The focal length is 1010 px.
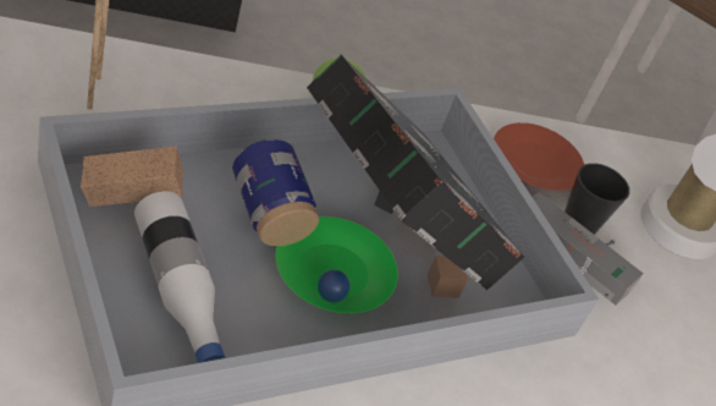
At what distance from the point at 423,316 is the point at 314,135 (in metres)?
0.321

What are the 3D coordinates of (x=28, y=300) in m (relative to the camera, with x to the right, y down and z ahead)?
(-0.369, 0.109, 1.133)

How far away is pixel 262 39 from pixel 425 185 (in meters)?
1.627

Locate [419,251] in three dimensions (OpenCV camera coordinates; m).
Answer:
(0.081, 0.064, 1.337)

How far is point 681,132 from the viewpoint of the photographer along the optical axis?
2.798 metres

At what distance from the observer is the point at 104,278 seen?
117.7 cm

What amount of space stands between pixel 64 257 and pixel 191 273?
0.528 ft

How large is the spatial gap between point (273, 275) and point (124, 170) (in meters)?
0.220

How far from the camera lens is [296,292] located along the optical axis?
121.0 centimetres

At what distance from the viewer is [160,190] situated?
3.994 feet

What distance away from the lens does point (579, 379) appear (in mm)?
1257

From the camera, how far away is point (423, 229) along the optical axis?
1091 mm

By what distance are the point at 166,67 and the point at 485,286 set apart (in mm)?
588

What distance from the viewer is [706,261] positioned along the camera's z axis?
4.840ft

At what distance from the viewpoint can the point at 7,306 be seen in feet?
3.676

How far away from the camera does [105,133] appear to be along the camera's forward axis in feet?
4.180

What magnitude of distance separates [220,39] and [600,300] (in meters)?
1.485

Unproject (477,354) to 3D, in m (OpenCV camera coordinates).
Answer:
(0.145, 0.184, 1.239)
